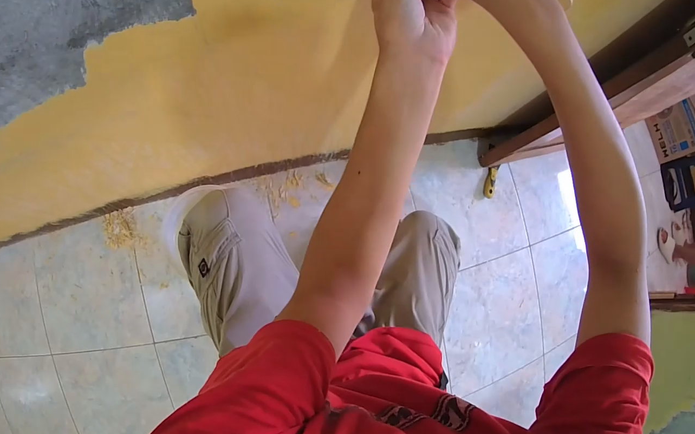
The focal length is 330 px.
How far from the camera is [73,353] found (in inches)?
26.56

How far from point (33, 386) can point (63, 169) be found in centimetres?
86.1

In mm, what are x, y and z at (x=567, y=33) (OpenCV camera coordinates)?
(162, -129, 172)

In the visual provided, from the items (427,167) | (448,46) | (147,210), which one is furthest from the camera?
(427,167)

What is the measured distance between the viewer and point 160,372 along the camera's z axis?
731mm

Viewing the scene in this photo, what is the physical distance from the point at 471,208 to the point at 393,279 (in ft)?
1.566

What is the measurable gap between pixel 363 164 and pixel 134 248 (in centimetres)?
76.4

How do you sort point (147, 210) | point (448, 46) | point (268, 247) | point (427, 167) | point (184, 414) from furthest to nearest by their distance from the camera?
point (427, 167) > point (147, 210) > point (268, 247) > point (448, 46) > point (184, 414)

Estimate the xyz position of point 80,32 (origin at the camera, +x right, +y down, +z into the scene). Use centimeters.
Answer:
(-24.0, -17.9, 19.9)

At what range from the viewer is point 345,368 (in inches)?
18.53

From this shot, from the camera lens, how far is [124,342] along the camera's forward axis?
2.392 ft

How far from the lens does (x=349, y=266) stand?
32.5cm

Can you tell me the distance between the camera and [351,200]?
30.6 cm

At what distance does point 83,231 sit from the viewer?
74.0 centimetres

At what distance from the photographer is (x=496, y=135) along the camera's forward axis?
3.357 feet

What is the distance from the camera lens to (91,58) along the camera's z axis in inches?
9.54

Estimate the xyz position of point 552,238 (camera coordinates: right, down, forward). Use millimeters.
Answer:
(760, 72, 1053)

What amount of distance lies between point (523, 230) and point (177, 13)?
110.6 centimetres

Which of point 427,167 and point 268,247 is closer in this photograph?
point 268,247

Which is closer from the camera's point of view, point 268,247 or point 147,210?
point 268,247

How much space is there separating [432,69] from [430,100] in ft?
0.090

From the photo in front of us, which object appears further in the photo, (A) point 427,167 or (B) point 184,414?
(A) point 427,167

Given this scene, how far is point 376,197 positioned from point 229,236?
0.242 m
